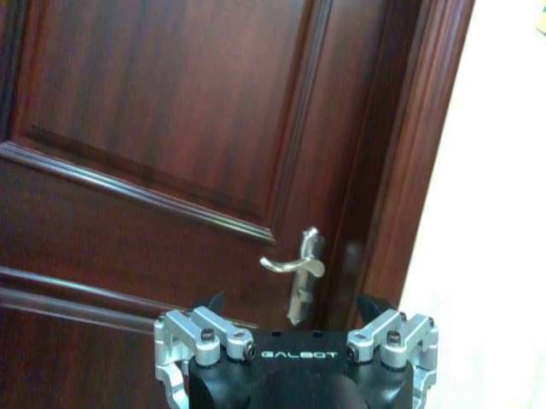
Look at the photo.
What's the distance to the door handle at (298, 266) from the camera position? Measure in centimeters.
Approximately 46.3 cm
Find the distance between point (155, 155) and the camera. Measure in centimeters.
Approximately 43.7 cm
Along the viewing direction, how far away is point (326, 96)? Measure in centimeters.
Approximately 49.9 cm
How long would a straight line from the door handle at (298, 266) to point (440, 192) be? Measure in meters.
Approximately 0.258 m
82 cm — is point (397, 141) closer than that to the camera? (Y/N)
Y
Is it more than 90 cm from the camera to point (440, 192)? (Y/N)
N
